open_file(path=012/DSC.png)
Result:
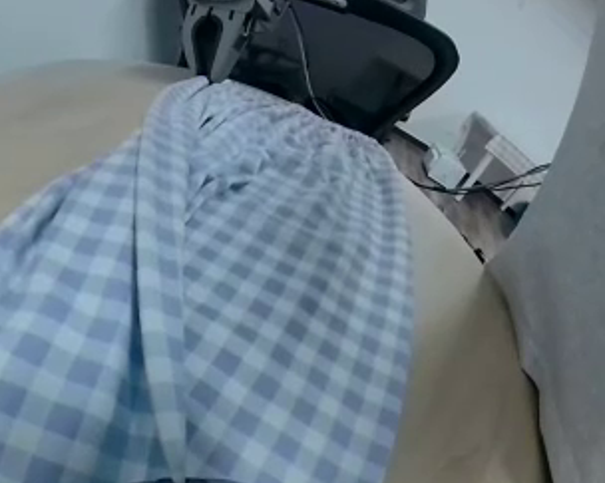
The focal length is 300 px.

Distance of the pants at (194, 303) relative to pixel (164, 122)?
The distance is about 173 millimeters.
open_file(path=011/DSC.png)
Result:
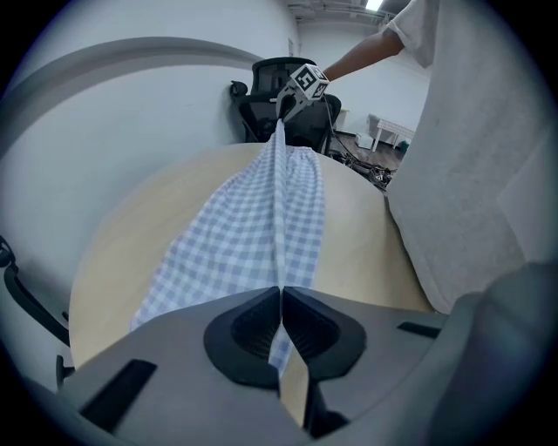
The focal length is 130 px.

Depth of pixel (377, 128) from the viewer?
Depth: 2246 millimeters.
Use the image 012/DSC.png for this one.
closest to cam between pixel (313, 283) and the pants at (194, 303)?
The pants at (194, 303) sits closer.
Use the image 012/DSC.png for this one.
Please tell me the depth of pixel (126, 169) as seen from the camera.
Looks like 168 millimeters.
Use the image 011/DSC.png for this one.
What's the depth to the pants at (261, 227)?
Depth: 221 millimeters.
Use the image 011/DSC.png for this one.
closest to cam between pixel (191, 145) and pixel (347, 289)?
Pixel (347, 289) is closer to the camera.
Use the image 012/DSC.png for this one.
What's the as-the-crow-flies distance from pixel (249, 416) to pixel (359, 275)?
They're about 136 millimeters apart.
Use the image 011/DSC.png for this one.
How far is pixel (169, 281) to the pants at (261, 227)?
Around 174 millimeters, point to point.
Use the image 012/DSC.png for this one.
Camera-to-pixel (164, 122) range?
Depth: 240 millimeters.
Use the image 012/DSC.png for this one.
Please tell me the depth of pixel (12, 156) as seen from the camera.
It's about 178 millimeters away.
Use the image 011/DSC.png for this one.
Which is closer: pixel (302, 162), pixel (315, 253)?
Looks like pixel (315, 253).
